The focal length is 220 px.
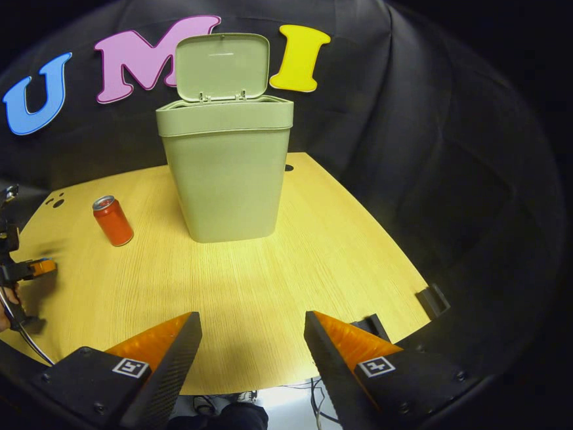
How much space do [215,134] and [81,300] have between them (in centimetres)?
42.8

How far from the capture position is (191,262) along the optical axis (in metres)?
0.354

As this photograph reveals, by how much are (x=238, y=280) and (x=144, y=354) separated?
276mm

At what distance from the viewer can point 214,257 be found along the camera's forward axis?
372 mm

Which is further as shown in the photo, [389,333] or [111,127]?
[111,127]

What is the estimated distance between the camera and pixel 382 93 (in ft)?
1.944

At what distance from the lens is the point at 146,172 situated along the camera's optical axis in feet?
2.007

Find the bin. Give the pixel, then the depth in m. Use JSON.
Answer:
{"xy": [228, 169], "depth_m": 0.307}

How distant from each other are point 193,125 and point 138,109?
0.409 meters

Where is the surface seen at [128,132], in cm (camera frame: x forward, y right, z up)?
(47.4, -46.9, 30.9)

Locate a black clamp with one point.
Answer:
[431, 301]

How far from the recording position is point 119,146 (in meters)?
0.498

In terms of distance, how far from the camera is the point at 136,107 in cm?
42.0

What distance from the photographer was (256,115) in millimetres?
260

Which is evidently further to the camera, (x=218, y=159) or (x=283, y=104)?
(x=218, y=159)

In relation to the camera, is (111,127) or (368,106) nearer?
(111,127)

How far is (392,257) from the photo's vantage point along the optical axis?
1.370 feet

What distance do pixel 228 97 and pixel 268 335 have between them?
0.503m

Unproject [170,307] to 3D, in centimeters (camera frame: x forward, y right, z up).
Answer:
(27.3, -18.3, -17.0)

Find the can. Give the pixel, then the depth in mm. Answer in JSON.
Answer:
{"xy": [114, 220], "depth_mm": 325}
